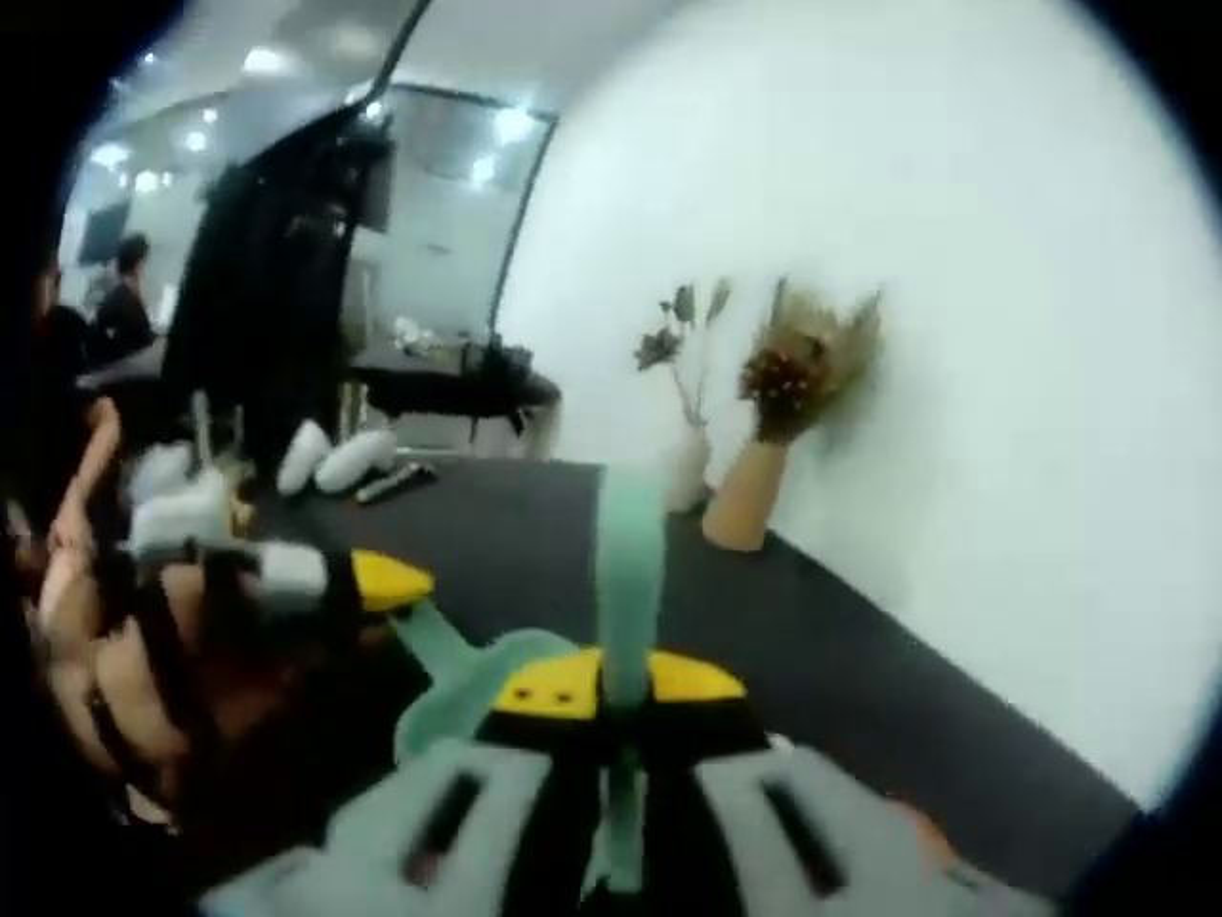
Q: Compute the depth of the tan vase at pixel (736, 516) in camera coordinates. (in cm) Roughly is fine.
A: The range from the camera to the tan vase at pixel (736, 516) is 47 cm.
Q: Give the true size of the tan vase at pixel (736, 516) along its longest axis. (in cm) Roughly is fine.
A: The physical length of the tan vase at pixel (736, 516) comes to roughly 14 cm.
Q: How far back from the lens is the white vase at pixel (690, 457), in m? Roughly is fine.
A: The camera sees the white vase at pixel (690, 457) at a depth of 0.53 m.
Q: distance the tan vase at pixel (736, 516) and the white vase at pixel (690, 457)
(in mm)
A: From the tan vase at pixel (736, 516) to the white vase at pixel (690, 457) it is 107 mm.
